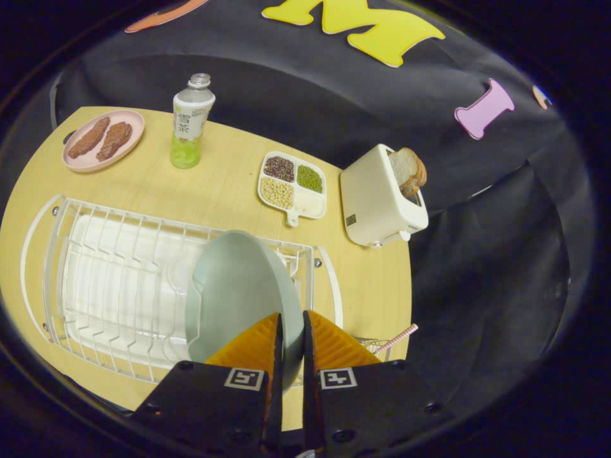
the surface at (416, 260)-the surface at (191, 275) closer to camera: The surface at (191, 275).
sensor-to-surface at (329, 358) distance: 0.082 meters.
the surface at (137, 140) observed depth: 0.289 meters.
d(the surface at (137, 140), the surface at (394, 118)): 0.643 meters.
